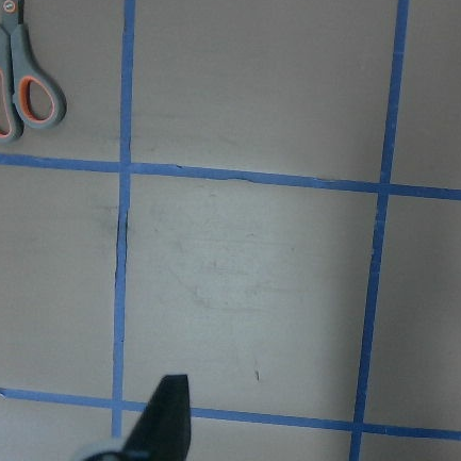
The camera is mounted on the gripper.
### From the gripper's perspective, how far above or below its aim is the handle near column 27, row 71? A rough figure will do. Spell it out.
Up one hundred forty-nine millimetres.

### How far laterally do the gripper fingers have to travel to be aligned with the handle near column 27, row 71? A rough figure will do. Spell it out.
Left two hundred fifty-nine millimetres.

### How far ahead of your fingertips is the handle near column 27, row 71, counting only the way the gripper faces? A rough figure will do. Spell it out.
Three hundred two millimetres.

